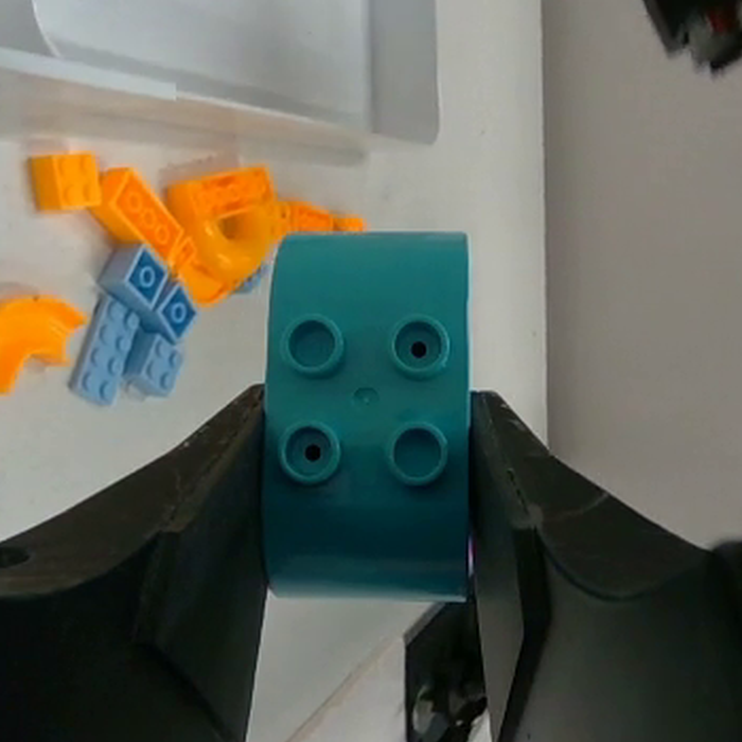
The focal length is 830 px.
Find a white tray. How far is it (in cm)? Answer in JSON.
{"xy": [399, 30], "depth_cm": 42.8}
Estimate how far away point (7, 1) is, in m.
0.190
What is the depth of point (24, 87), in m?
0.203
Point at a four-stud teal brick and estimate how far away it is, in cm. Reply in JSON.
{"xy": [367, 410], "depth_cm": 12.7}
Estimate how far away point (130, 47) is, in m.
0.268
